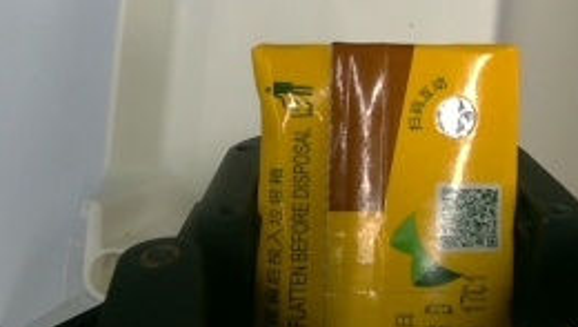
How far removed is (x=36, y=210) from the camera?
0.257 meters

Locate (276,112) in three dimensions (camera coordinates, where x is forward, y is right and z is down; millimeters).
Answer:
(78, -2, -8)

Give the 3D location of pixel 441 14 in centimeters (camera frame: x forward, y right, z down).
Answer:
(24.9, 8.1, -8.0)

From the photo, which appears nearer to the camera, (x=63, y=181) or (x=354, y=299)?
(x=354, y=299)

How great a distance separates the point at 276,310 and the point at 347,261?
14mm

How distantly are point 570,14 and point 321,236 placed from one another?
7.22 inches

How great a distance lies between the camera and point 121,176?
231 mm

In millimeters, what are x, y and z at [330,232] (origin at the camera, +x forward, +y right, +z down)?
(75, 7, 11)

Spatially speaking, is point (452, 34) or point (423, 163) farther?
point (452, 34)

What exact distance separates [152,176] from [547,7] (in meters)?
0.206

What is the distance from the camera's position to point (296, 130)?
77mm

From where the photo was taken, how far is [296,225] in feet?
0.251

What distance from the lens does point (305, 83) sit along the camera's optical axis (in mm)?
77

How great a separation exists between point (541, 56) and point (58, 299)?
26.5cm

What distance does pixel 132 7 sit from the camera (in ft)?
0.763

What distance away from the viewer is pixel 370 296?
0.245 ft

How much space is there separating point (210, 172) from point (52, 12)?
113mm

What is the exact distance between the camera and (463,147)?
73 mm

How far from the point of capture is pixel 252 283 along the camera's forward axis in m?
0.077

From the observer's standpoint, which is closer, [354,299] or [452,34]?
[354,299]

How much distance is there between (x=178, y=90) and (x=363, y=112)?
0.193 meters
